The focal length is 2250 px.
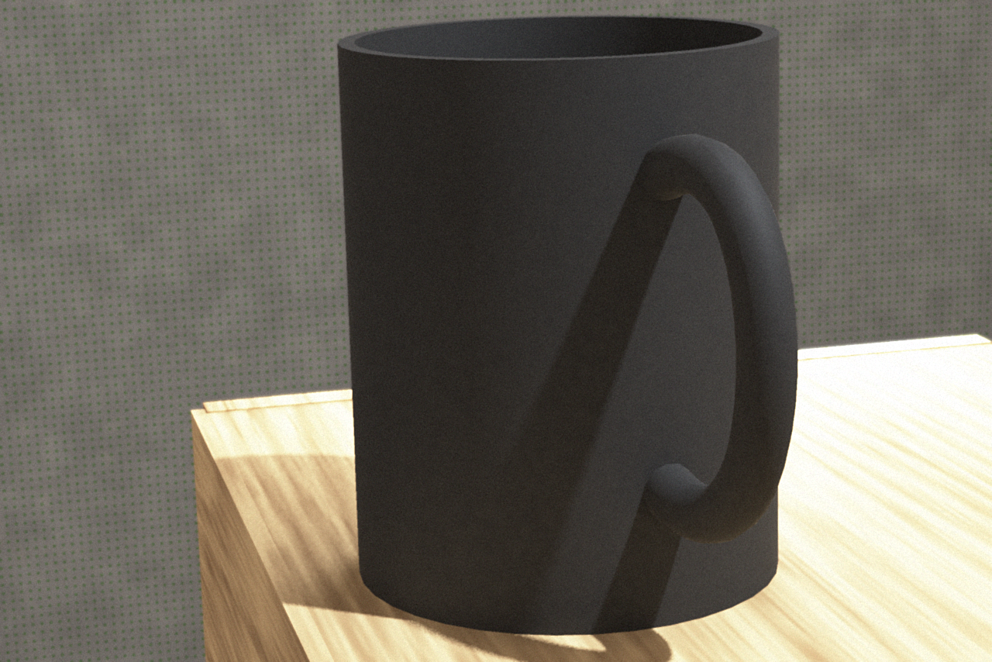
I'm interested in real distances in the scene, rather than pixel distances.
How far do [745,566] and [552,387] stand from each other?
5.4 cm

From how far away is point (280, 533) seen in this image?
1.488ft

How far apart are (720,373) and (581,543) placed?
38 millimetres

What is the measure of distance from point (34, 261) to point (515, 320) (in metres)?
2.539

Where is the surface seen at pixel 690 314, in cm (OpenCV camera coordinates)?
(3.4, -0.3, 38.7)

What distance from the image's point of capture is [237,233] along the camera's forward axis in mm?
2907

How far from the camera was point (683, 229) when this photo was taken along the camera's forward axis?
0.383m

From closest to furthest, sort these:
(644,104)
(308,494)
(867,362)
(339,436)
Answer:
(644,104), (308,494), (339,436), (867,362)

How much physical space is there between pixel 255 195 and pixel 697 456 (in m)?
2.541

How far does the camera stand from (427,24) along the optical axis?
438mm

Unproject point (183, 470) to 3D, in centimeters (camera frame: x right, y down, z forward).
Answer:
(-41.2, 18.3, 295.7)

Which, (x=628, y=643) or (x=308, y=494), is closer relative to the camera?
(x=628, y=643)

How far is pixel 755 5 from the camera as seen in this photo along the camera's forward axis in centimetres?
301.6

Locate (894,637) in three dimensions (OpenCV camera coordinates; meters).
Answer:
(0.069, 0.053, 0.389)

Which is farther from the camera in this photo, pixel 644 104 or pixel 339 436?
pixel 339 436

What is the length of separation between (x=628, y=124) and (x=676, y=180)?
0.048 ft

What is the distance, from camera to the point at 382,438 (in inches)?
15.91

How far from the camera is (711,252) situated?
38.7 cm

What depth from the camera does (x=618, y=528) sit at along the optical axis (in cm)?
39.0

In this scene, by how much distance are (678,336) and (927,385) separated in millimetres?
184

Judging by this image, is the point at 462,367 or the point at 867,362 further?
the point at 867,362

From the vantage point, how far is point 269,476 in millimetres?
493

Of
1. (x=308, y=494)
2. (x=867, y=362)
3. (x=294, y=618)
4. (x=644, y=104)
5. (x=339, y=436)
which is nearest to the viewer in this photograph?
(x=644, y=104)
